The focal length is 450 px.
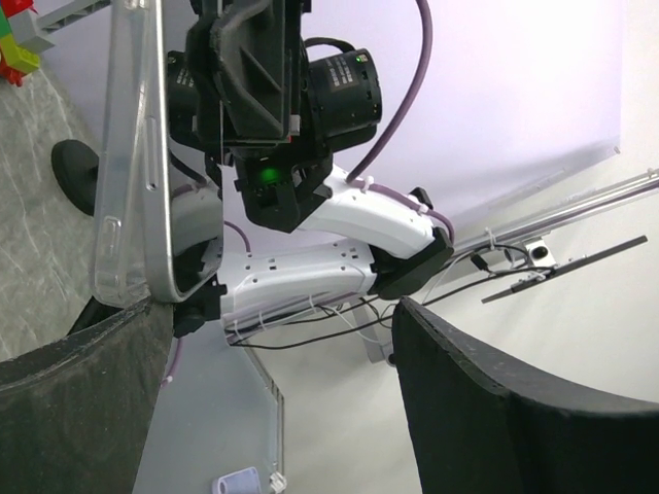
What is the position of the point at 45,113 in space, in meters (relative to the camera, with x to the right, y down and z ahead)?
(-0.375, -0.176, 0.559)

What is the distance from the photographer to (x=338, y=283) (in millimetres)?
549

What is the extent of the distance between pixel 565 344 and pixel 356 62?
3.945 feet

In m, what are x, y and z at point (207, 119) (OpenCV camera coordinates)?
(-0.054, -0.056, 0.193)

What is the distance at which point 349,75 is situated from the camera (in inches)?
12.48

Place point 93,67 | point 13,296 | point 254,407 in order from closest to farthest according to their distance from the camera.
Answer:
point 13,296, point 93,67, point 254,407

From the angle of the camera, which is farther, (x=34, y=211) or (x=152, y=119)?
(x=34, y=211)

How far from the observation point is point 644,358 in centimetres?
132.3

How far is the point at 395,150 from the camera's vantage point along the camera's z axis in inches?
31.93

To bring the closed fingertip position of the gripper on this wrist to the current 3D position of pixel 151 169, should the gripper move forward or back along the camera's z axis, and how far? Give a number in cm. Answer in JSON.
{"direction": "back", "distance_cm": 3.4}

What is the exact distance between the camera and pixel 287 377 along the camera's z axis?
115.1cm

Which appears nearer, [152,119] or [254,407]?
[152,119]

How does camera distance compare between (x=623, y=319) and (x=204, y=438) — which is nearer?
(x=204, y=438)

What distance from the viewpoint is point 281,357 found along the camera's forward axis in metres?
1.114

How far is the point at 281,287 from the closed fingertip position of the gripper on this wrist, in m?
0.380

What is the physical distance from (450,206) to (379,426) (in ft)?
2.435

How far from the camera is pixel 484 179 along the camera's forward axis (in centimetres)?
88.2

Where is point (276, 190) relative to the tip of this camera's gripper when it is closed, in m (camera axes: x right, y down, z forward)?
(-0.026, -0.063, 0.207)

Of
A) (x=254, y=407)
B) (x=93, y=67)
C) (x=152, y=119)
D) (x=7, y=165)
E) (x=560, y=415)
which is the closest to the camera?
(x=560, y=415)

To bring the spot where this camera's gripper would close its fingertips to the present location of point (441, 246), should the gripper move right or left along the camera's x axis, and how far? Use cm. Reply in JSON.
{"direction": "right", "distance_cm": 14.4}

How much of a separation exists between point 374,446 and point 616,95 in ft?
3.568

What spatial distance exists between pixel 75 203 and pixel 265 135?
44.2cm

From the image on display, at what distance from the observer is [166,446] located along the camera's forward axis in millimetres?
550

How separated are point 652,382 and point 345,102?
1.509m

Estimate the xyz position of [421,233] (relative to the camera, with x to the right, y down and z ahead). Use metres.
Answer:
(0.102, -0.015, 0.504)

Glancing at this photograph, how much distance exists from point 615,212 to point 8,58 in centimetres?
118.5

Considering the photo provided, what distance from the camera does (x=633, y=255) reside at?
44.80 inches
